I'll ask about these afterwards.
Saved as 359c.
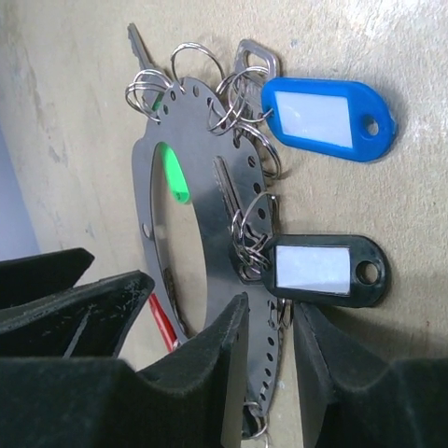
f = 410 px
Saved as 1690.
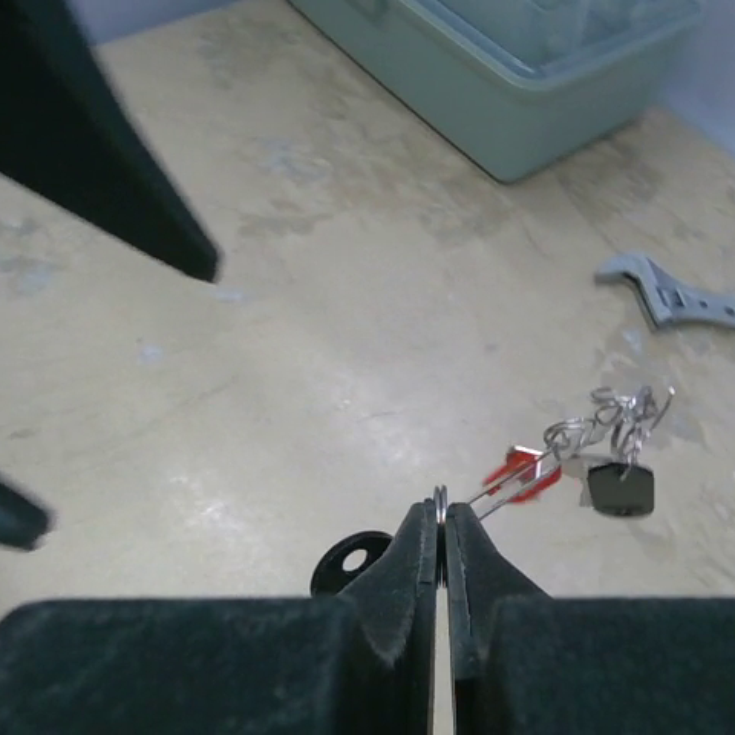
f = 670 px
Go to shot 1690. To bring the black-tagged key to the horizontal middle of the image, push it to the left.
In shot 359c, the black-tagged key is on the right.
